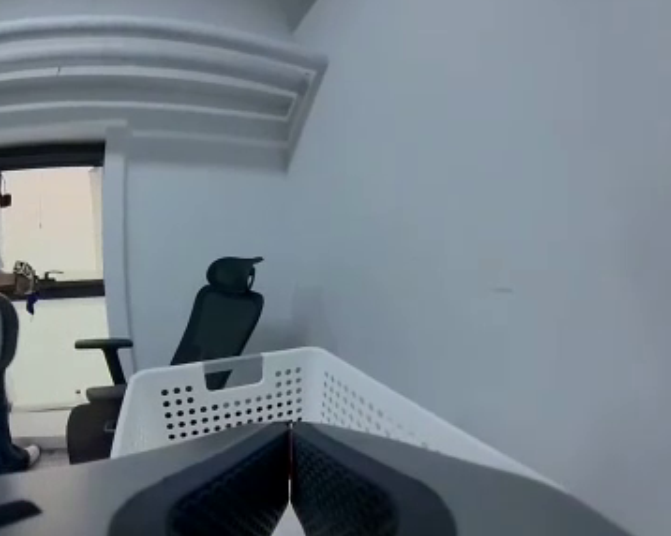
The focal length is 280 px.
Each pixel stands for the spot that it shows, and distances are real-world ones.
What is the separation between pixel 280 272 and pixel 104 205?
1.044 m

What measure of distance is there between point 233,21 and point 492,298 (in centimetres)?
190.8

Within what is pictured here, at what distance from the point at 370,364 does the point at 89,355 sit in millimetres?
1638

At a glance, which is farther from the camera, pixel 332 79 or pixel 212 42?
pixel 332 79

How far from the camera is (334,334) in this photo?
1231 millimetres

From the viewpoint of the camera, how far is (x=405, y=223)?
0.896m

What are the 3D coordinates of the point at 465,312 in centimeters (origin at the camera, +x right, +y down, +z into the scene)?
(34.5, 11.3, 72.4)

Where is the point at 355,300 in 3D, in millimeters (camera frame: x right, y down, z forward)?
(78, 129, 1113)

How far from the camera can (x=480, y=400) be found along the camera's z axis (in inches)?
26.43

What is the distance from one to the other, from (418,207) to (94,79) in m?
1.601

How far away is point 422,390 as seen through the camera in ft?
2.733

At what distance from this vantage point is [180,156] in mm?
1328

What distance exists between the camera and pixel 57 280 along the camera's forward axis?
1212mm

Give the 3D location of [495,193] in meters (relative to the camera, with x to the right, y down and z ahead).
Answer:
(0.390, -0.179, 0.648)

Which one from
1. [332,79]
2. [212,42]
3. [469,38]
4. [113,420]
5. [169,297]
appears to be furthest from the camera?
[169,297]

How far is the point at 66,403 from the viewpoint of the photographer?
1.182m

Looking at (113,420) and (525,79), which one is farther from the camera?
(113,420)

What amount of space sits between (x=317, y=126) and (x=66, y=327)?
1830 mm

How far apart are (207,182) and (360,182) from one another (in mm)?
874

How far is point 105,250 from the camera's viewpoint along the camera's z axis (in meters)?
1.177

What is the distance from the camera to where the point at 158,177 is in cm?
128.4

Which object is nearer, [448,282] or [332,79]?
[448,282]

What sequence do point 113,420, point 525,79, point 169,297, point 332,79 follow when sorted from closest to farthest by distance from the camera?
point 525,79 → point 113,420 → point 332,79 → point 169,297
